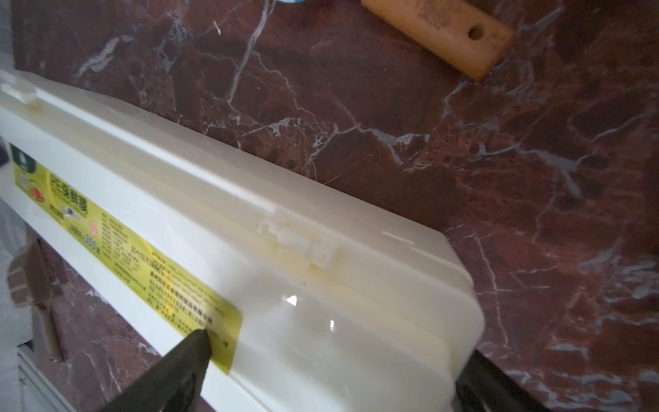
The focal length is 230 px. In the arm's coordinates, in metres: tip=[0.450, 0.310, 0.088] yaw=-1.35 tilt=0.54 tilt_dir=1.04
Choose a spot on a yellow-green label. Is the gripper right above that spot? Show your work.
Yellow-green label: pixel (186, 302)
Where the gripper would land: (367, 272)
Error right in the picture: about -0.056 m
Error up in the picture: about 0.012 m (as if seen from straight overhead; perspective puts the point's pixel below the landing spot)
Picture right, in the arm's axes = (cos(yaw), sin(yaw)) = (cos(-1.35), sin(-1.35)) = (0.219, -0.976)
Picture up, in the arm's axes = (-sin(yaw), cos(yaw)) = (0.976, 0.219)
Move = error right * picture right + error up * picture up = -0.056 * (0.219, -0.976) + 0.012 * (0.976, 0.219) = (-0.001, 0.057) m
New position = tip + move = (0.450, 0.310) + (-0.001, 0.057) = (0.449, 0.367) m
Distance to move = sqrt((-0.001)^2 + 0.057^2) = 0.057 m
Lined up (within 0.02 m)? 0.057 >= 0.02, so no
